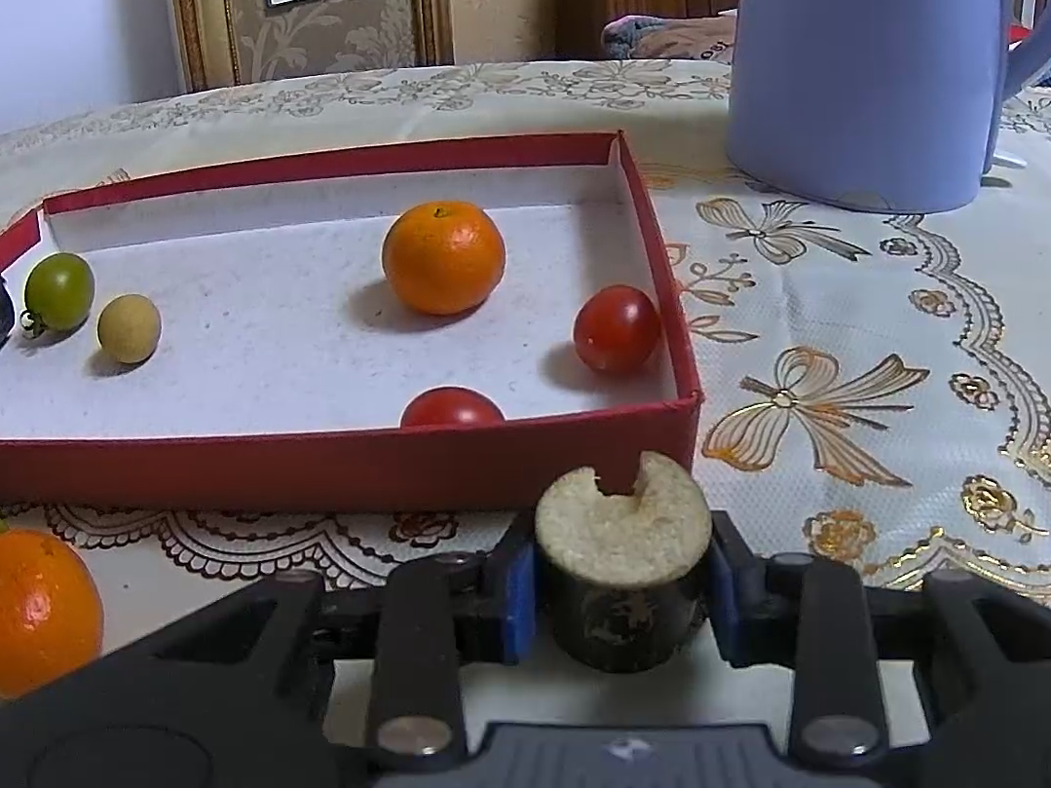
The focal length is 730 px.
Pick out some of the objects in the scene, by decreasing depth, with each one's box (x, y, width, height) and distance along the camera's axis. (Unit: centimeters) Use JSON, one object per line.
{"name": "orange fruit", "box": [382, 201, 124, 115], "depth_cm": 23.4}
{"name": "green cherry tomato", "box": [24, 253, 70, 80], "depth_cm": 23.4}
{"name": "small beige ball", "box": [96, 294, 66, 72], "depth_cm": 21.9}
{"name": "red cherry tomato", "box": [573, 284, 88, 91], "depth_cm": 21.5}
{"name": "red cherry tomato", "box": [400, 387, 105, 41], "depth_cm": 17.7}

